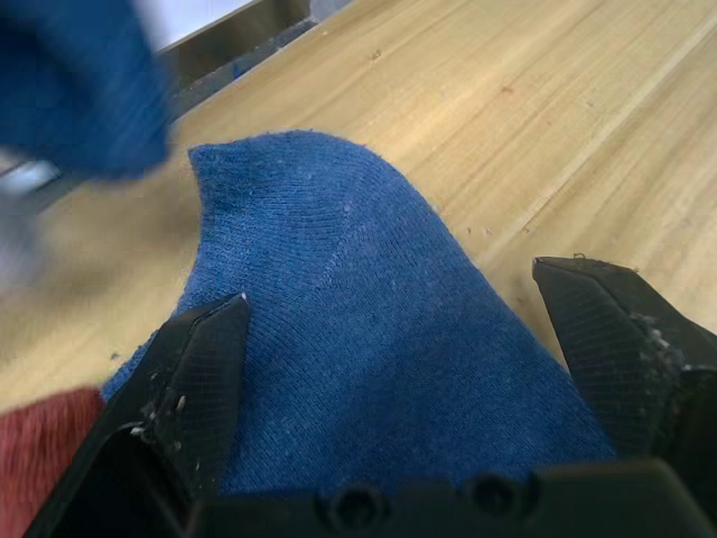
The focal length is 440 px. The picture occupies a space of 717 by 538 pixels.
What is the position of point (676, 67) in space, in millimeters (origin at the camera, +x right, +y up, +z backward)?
(115, 72, -158)

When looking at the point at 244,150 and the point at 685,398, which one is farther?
the point at 244,150

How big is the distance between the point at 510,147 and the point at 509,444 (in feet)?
0.309

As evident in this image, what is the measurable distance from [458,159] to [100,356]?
0.119m

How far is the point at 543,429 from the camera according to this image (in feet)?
0.304

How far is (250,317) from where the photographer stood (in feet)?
0.341

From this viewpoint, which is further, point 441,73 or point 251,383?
point 441,73

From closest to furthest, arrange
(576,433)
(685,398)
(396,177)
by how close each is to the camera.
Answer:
(685,398) < (576,433) < (396,177)

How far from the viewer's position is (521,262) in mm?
123

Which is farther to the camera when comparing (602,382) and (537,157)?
(537,157)

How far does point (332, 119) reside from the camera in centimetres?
15.5

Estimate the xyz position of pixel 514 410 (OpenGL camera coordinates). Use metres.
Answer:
(0.034, -0.031, -0.095)

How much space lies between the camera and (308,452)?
0.301ft

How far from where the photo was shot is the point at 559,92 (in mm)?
155

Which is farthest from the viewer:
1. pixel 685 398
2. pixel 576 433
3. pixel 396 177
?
pixel 396 177

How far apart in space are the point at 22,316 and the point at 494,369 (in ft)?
0.399

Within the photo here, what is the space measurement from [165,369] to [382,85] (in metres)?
0.131

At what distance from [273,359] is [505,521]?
6.1 centimetres

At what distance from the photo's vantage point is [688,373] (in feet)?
0.197

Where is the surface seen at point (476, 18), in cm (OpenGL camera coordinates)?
(4.7, 9.8, -17.4)

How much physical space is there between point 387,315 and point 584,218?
71 mm

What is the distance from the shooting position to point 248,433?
3.76 inches

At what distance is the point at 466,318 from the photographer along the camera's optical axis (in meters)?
0.104
